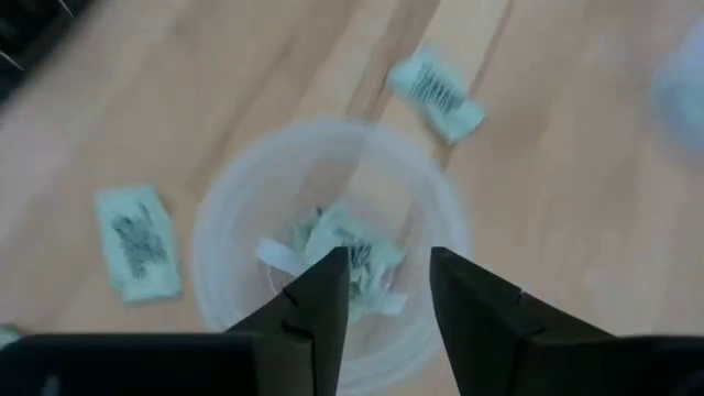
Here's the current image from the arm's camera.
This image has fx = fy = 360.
How far am I from the small light-green packet near (421, 77), measured at the fingertips? Roughly is fine.
=> 0.15 m.
